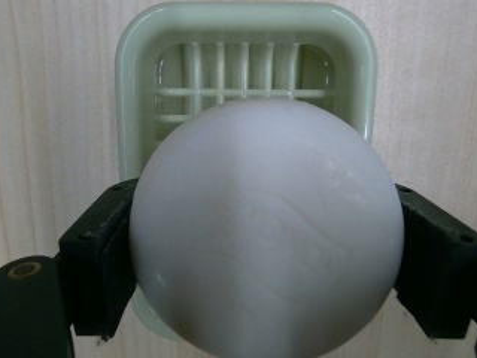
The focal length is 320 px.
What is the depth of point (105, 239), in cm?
6.8
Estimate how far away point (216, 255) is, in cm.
6.8
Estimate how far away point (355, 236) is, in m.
0.067
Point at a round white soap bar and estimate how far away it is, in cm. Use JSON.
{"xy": [266, 227], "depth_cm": 6.6}
